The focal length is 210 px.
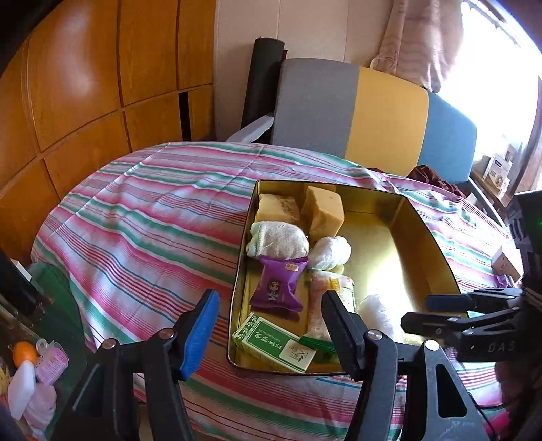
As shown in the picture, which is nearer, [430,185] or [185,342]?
[185,342]

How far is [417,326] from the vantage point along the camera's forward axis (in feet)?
0.414

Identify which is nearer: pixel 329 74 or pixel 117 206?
pixel 117 206

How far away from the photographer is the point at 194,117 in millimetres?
1003

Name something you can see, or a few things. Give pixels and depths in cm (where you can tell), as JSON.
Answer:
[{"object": "yellow snack bag", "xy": [318, 315]}, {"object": "green box", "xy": [276, 343], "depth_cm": 16.5}]

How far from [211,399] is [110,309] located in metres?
0.169

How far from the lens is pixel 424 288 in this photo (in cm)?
24.3

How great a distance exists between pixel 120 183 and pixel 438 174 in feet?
4.318

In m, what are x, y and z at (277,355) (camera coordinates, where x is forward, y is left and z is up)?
(0.157, -0.007, -0.100)

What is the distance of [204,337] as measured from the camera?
0.290 ft

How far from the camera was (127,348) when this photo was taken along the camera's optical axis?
6.4cm

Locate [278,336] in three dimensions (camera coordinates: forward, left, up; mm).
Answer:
(170, -8, -87)

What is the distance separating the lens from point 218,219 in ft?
1.095

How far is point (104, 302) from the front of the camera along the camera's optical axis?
0.663 ft

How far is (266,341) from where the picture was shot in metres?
0.166

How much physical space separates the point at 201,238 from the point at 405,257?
0.327 m

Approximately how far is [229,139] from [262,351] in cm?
67.6

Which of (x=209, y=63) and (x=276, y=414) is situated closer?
(x=276, y=414)
